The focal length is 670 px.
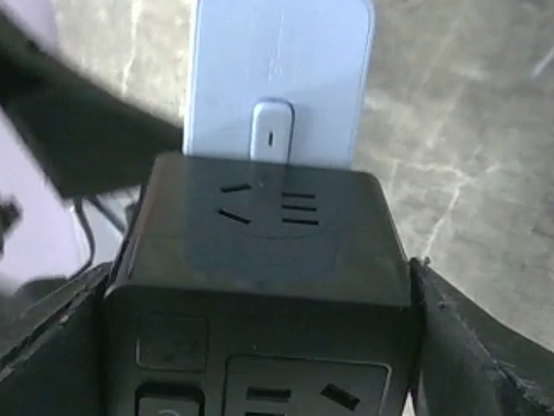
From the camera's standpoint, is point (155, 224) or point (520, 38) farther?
point (520, 38)

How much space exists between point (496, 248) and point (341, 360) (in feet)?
0.481

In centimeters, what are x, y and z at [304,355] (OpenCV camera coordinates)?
(0.5, 2.7, 12.3)

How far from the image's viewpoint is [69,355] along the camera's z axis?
114mm

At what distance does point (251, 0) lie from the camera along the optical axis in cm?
15.4

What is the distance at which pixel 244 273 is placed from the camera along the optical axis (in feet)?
0.404

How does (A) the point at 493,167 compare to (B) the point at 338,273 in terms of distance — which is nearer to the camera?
(B) the point at 338,273

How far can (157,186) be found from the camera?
5.96 inches

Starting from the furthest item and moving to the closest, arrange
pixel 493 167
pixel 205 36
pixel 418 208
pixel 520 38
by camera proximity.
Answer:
pixel 418 208 > pixel 493 167 > pixel 520 38 > pixel 205 36

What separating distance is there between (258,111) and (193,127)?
0.057 ft

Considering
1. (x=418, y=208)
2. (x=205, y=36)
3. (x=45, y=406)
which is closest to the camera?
(x=45, y=406)

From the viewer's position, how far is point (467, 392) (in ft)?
0.312

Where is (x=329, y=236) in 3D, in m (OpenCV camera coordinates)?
(0.011, 0.006, 0.138)

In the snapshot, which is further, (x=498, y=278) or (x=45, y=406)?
(x=498, y=278)

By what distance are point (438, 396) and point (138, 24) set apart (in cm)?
39.7

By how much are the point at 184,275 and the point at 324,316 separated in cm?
2.6

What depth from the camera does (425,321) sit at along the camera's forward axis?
0.408 ft

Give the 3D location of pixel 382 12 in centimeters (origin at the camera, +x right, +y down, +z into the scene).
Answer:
(4.1, -7.6, 25.8)

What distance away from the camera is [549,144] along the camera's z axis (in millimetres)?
215

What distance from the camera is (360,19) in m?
0.155

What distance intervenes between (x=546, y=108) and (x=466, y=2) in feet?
0.148

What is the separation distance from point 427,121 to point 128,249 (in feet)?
0.529

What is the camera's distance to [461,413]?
0.099 metres
